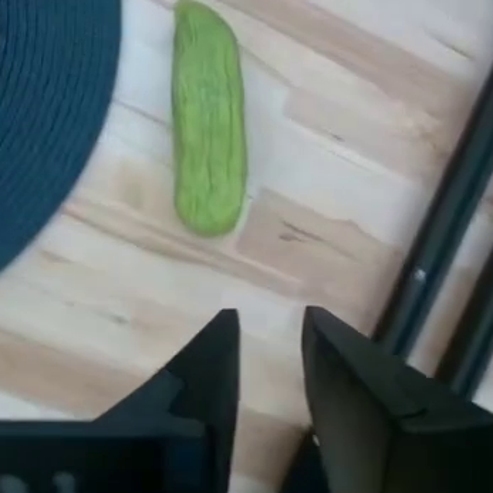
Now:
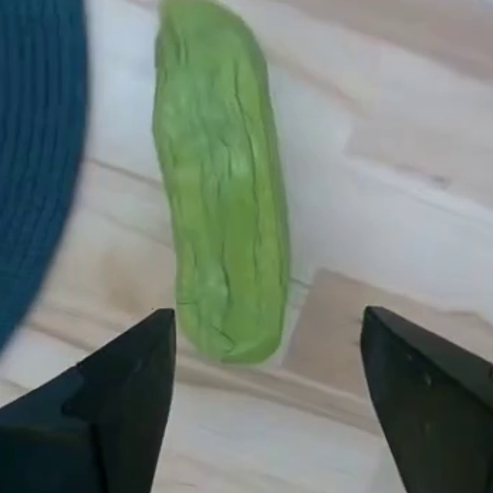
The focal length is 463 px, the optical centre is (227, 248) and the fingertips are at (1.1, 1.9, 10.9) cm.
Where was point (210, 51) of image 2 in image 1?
[211, 38]
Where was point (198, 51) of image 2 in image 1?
[203, 37]
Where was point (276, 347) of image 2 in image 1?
[234, 225]
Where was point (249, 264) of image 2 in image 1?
[224, 170]
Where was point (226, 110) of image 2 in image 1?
[218, 75]
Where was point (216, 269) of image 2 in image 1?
[204, 170]
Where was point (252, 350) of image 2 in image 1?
[221, 221]
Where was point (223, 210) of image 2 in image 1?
[211, 136]
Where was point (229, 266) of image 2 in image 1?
[212, 169]
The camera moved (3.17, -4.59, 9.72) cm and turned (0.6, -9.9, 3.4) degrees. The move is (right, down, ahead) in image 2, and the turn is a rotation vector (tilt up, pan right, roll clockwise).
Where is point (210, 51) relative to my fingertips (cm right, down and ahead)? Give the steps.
In image 1: (211, 38)
Lens distortion: small
With the camera's turn undone = (211, 38) rotated by (-0.6, 9.9, -3.4) degrees = (279, 41)
Shift in x = 279 - 210 = 69 px
Pixels from centre = 279 - 227 = 52 px
Depth = (focal length · move right - pixels from centre · move ahead) / shift = (463 · 3.17 - 52 · 9.72) / 69 = (1467.71 - 505.44) / 69 = 962.27 / 69 = 13.9 cm
Right of the camera = (x - centre x) · depth / focal length = (210 - 227) · 13.9 / 463 = -0.5 cm
Down from the camera = (y - centre y) · depth / focal length = (51 - 248) · 13.9 / 463 = -5.9 cm
Offset = (right, down, depth) - fingertips = (-0.5, -5.9, 13.9) - (1.1, 1.9, 10.9) = (-1.6, -7.8, 3.0) cm
Between the fingers? no
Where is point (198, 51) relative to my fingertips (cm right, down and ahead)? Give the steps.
In image 1: (203, 37)
Lens distortion: small
With the camera's turn undone = (203, 37) rotated by (-0.6, 9.9, -3.4) degrees = (271, 41)
Shift in x = 271 - 198 = 73 px
Pixels from centre = 271 - 227 = 44 px
Depth = (focal length · move right - pixels from centre · move ahead) / shift = (463 · 3.17 - 44 · 9.72) / 73 = (1467.71 - 427.68) / 73 = 1040.03 / 73 = 14.2 cm
Right of the camera = (x - centre x) · depth / focal length = (198 - 227) · 14.2 / 463 = -0.9 cm
Down from the camera = (y - centre y) · depth / focal length = (51 - 248) · 14.2 / 463 = -6.0 cm
Offset = (right, down, depth) - fingertips = (-0.9, -6.0, 14.2) - (1.1, 1.9, 10.9) = (-2.0, -7.9, 3.3) cm
Between the fingers? no
